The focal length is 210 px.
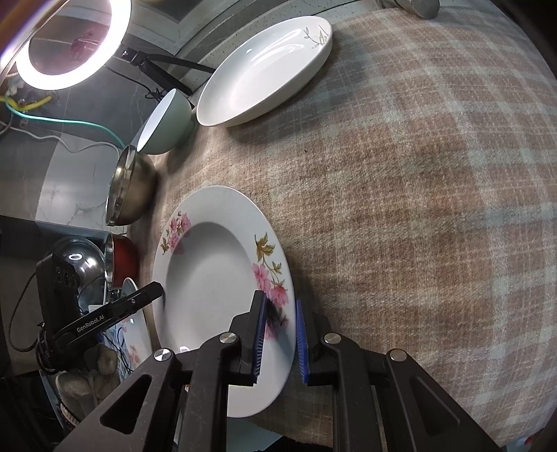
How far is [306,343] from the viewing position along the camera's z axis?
77 millimetres

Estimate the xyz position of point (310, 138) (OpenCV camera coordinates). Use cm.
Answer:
(2.3, -7.8, 14.8)

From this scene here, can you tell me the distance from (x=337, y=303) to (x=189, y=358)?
9.1 centimetres

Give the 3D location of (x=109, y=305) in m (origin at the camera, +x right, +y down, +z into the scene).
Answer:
(-0.163, 0.061, 0.151)

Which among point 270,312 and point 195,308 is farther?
point 195,308

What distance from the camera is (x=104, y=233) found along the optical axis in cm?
50.6

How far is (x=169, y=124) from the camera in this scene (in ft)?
0.734

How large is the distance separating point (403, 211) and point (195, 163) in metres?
0.235

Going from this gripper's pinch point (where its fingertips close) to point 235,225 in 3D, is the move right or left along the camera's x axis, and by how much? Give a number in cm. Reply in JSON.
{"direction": "left", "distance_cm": 3.3}

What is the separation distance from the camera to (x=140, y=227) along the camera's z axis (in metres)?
0.340

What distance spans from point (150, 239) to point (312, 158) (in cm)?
28.6

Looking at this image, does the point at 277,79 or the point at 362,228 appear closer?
the point at 362,228

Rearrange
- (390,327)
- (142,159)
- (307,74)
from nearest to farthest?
(390,327), (307,74), (142,159)

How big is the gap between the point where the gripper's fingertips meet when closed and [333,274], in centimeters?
3.6

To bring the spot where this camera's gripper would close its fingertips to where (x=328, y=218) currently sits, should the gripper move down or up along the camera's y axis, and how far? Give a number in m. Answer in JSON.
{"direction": "up", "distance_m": 0.052}

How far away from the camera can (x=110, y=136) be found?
46.7 centimetres

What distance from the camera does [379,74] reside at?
11.7 centimetres

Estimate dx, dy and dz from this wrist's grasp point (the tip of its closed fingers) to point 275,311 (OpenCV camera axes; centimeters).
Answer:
(-0.4, 0.3, -0.9)

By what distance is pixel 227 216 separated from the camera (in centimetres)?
15.8

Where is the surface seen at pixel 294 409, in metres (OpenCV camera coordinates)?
(0.012, 0.134, 0.134)

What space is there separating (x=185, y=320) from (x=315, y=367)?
183 millimetres

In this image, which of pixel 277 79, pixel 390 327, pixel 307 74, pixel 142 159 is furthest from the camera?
pixel 142 159

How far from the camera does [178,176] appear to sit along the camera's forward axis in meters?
0.263

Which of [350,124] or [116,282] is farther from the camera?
[116,282]

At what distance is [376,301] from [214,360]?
0.305 ft

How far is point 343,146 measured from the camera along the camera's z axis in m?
0.133

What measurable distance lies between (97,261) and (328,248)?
786 mm
